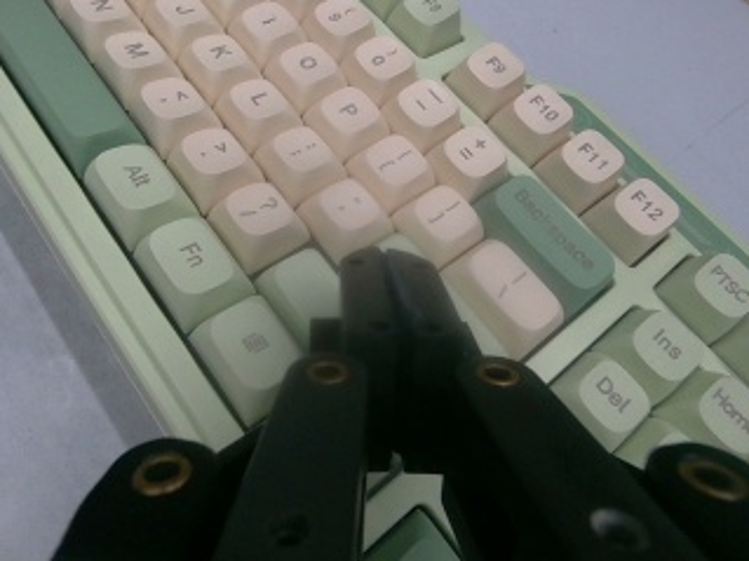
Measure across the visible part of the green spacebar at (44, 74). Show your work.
True size ≈ 1.6 cm
Endpoints: (21, 90), (78, 52)
Apparent size = √((78 - 21)² + (90 - 52)²) = 69 px
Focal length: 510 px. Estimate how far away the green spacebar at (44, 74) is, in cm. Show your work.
Distance from the camera = focal length · true size / apparent size = 510 · 1.6 / 69 = 11.8 cm
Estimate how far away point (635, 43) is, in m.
0.246
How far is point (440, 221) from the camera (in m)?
0.123
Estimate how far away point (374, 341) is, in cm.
7.6
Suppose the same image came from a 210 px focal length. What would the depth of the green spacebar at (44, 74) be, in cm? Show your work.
Distance from the camera = focal length · true size / apparent size = 210 · 1.6 / 69 = 4.9 cm
